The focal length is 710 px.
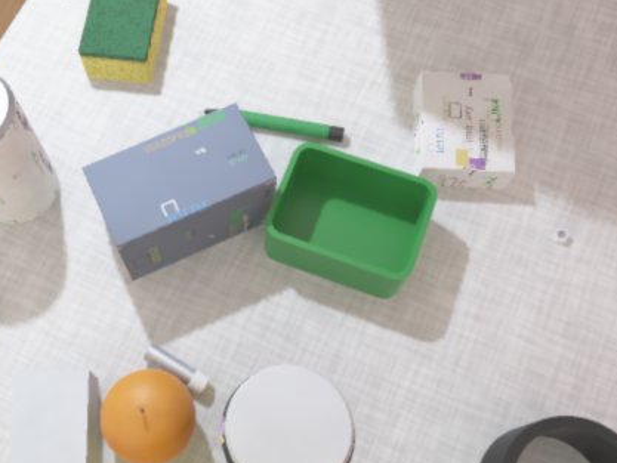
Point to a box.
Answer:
(463, 129)

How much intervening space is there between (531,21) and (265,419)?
1.445 feet

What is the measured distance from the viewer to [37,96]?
23.03 inches

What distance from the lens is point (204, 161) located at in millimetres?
491

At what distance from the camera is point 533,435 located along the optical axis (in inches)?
18.34

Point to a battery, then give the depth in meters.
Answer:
(178, 369), 0.494 meters

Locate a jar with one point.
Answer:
(287, 434)

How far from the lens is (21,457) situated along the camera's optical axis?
441mm

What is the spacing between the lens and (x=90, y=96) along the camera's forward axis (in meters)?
0.589

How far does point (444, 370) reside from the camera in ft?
1.725

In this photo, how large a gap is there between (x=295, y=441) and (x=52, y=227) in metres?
0.282

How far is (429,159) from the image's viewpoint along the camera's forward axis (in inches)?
21.94

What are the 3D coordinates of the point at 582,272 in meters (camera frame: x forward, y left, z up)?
(0.564, -0.201, -0.032)

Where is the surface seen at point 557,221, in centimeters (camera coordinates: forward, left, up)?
(57.8, -18.7, 0.7)

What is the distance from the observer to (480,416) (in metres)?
0.515
